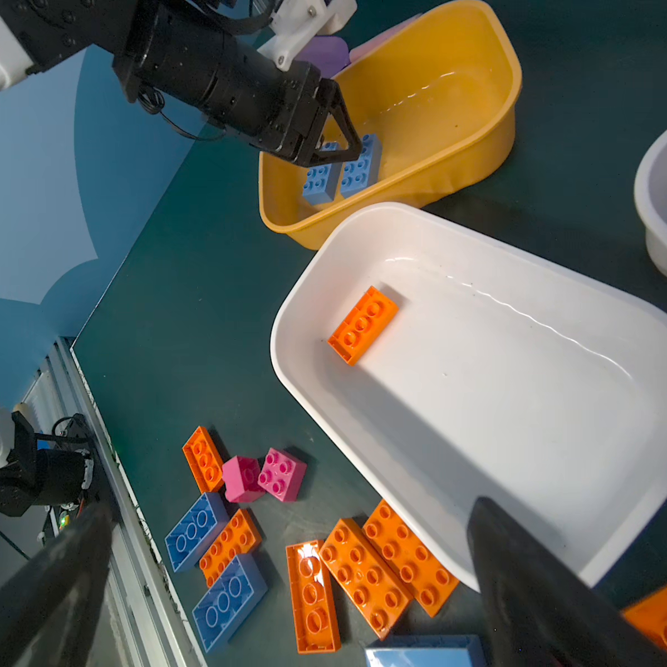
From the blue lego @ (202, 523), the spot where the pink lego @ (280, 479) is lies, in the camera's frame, 3 inches to the right, 2 inches up and 1 inch back.
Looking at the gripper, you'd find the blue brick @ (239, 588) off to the left in this shot.
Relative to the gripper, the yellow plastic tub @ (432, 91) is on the right.
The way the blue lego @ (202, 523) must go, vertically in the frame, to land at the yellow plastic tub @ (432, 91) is up.
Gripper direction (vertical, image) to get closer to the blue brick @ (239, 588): down.
